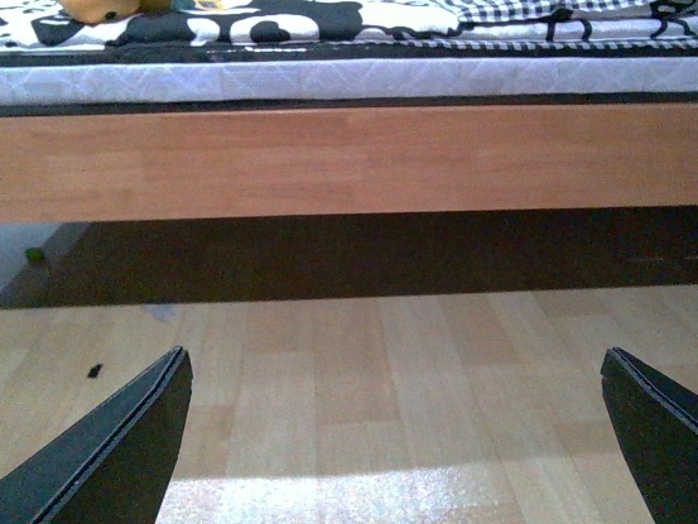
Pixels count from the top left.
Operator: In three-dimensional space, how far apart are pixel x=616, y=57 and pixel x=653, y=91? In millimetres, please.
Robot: 85 millimeters
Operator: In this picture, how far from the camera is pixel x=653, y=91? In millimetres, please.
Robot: 760 millimeters
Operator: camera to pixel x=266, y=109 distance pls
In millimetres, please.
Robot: 732 millimeters
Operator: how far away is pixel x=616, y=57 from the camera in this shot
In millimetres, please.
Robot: 737 millimeters
